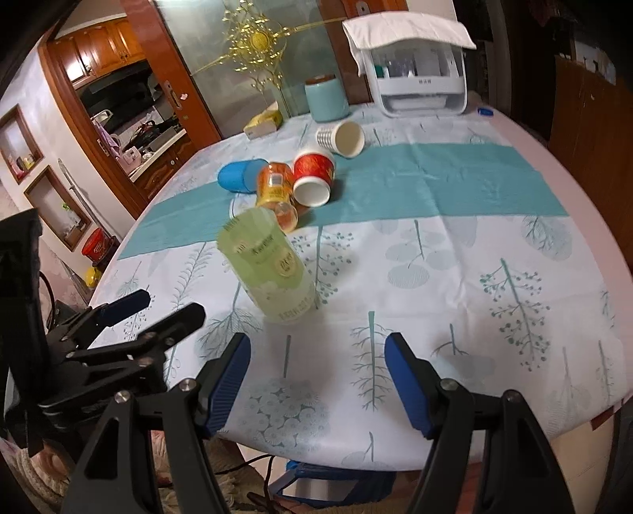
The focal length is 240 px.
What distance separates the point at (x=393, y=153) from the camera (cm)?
Approximately 40.2 cm

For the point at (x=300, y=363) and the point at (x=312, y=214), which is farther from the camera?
The point at (x=312, y=214)

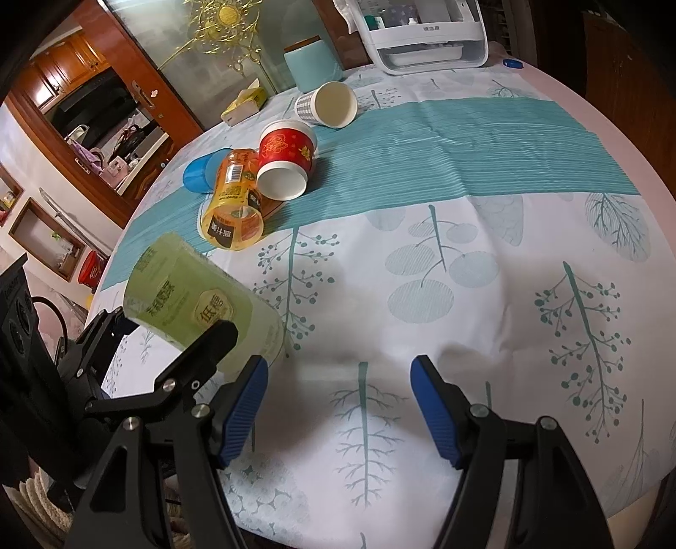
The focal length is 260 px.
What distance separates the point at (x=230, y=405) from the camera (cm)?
Approximately 8.1 cm

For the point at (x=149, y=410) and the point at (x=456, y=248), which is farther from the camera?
The point at (x=456, y=248)

